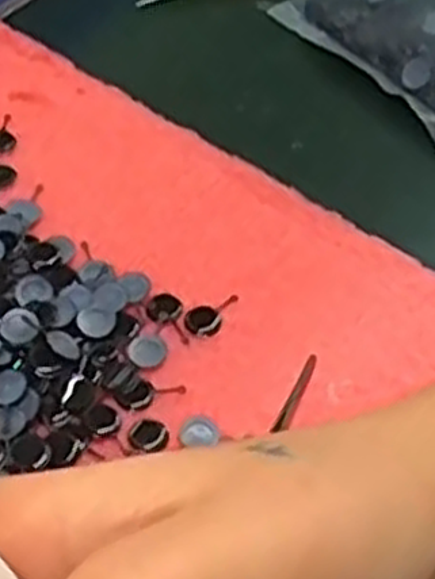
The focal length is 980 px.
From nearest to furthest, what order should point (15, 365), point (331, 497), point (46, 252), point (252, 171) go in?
point (331, 497) < point (15, 365) < point (46, 252) < point (252, 171)

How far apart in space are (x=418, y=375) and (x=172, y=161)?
0.359ft

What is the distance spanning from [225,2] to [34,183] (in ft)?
0.444

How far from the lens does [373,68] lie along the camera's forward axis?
36.5 cm

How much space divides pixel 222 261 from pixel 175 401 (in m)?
0.053

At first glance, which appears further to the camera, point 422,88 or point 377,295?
point 422,88

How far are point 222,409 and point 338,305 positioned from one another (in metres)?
0.052

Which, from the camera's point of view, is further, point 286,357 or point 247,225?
point 247,225

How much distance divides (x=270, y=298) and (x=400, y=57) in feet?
0.399

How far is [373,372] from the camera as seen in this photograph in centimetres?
27.8

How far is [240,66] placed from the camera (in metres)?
0.380

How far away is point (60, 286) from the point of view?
0.951ft

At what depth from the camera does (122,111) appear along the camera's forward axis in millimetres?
343

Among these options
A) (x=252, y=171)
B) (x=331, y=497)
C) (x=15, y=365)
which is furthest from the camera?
(x=252, y=171)

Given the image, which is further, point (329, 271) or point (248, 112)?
point (248, 112)

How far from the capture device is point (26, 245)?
29.7 centimetres

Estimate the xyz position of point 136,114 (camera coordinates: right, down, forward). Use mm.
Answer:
(-28, -60, 343)

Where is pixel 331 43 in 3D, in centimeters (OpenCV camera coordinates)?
(4.3, -9.2, 37.5)

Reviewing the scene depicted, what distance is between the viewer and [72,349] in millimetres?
273

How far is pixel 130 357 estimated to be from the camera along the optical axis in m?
0.276

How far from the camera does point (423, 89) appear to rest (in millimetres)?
353

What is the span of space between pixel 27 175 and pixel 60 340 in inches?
2.82

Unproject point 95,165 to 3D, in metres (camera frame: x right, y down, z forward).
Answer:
(-0.040, -0.041, 0.327)
